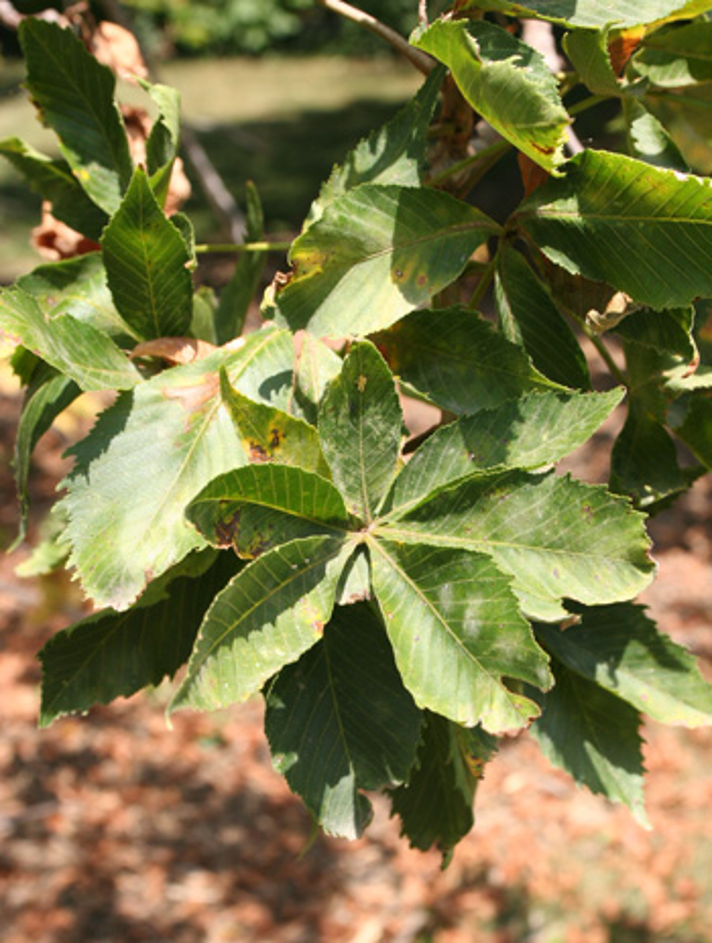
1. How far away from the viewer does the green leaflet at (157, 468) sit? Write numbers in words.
Fifty-eight centimetres.
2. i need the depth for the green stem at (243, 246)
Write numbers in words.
Seventy-one centimetres.
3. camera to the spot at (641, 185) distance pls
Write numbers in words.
Fifty-six centimetres.
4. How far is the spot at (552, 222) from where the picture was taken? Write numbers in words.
Fifty-nine centimetres.
